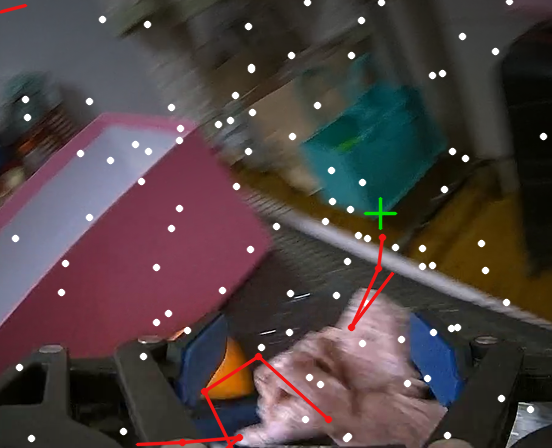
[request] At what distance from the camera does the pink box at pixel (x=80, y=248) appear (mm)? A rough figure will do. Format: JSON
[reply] {"estimate_mm": 240}
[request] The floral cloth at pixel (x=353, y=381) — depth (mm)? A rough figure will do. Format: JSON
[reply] {"estimate_mm": 179}
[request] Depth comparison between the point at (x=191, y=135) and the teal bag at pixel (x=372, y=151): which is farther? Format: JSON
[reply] {"estimate": "teal bag at pixel (x=372, y=151)"}
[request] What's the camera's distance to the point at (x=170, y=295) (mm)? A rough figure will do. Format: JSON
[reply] {"estimate_mm": 287}
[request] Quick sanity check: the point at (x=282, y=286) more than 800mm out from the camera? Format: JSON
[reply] {"estimate": false}
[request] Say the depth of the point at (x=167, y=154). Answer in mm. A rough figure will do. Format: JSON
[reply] {"estimate_mm": 264}
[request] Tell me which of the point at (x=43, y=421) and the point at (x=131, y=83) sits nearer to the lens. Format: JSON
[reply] {"estimate": "point at (x=43, y=421)"}
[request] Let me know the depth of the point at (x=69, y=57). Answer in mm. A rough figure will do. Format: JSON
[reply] {"estimate_mm": 1368}
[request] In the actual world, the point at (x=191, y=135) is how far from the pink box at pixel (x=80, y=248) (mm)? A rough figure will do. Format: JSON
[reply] {"estimate_mm": 94}
